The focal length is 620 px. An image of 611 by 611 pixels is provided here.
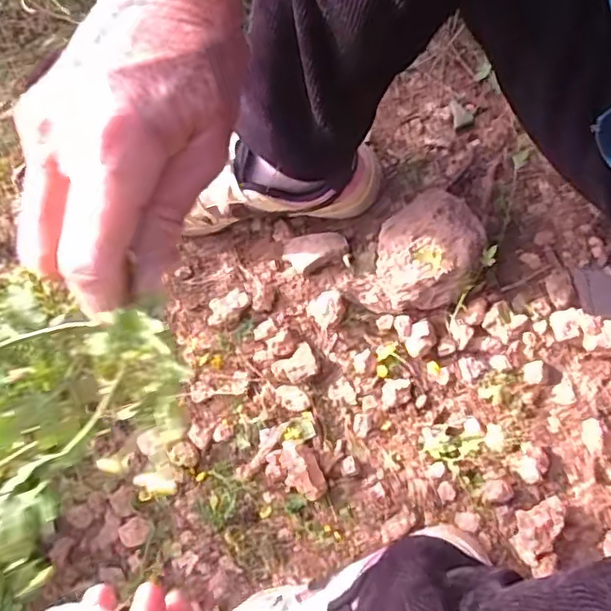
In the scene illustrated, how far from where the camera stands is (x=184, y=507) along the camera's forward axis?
0.582 metres

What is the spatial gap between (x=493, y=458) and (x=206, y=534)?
0.871 feet

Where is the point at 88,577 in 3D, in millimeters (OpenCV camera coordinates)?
(-202, 252, 582)

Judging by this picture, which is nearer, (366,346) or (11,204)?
(366,346)

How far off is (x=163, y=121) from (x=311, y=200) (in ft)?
1.182

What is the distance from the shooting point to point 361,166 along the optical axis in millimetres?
584

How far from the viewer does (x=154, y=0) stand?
204 mm

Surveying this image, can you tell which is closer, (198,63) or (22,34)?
(198,63)

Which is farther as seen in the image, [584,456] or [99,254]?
[584,456]

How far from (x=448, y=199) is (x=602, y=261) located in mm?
155

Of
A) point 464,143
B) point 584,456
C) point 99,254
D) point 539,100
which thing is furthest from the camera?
point 464,143

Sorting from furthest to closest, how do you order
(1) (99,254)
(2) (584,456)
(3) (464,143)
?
(3) (464,143), (2) (584,456), (1) (99,254)

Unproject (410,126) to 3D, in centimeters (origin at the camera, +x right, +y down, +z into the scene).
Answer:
(10.5, -18.1, 62.1)

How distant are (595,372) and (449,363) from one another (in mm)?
125

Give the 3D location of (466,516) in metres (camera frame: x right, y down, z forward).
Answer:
(0.138, 0.180, 0.537)

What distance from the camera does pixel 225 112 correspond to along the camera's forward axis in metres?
0.211

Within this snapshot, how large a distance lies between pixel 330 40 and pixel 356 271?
0.275 m

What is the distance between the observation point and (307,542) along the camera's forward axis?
1.807 ft

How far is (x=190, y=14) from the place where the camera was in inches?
8.05

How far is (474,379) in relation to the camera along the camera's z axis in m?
0.566

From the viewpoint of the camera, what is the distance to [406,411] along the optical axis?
56.7cm

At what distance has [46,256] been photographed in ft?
0.667

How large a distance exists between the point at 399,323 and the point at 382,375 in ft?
0.167
